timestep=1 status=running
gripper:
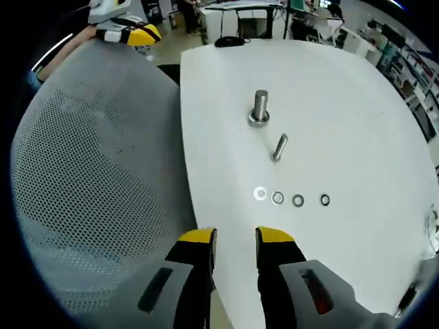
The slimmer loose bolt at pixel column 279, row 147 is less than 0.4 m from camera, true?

yes

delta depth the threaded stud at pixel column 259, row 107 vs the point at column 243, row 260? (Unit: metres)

0.043 m behind.

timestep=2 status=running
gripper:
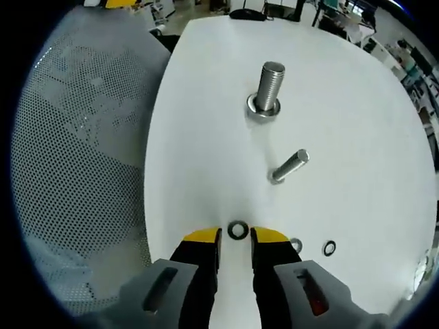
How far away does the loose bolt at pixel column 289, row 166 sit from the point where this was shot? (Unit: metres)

It's about 0.099 m away.

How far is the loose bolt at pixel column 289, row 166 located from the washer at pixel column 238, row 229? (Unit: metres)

0.073 m or so.

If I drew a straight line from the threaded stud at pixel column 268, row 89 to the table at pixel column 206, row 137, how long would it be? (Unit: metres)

Close to 0.080 m.

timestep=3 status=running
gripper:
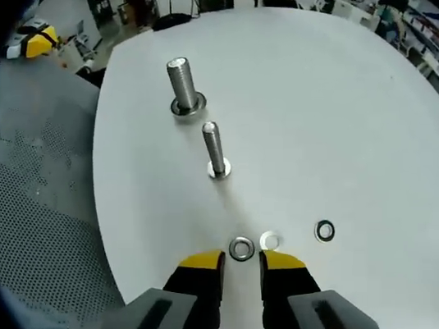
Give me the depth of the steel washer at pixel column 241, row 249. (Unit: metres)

It's roughly 0.121 m from the lens.

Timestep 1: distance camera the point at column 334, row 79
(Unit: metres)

Roughly 0.301 m.

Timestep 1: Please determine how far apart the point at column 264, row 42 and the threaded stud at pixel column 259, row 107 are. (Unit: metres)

0.452 m

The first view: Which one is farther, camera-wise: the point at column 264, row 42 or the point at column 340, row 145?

The point at column 264, row 42 is the more distant one.

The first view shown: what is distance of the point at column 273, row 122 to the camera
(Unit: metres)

The camera is 0.245 m from the point at column 273, row 122.

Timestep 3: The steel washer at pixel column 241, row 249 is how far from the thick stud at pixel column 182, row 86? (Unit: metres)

0.144 m

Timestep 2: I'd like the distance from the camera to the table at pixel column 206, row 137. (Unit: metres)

The camera is 0.151 m from the table at pixel column 206, row 137.

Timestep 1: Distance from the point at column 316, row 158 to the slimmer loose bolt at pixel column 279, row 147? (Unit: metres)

~0.084 m

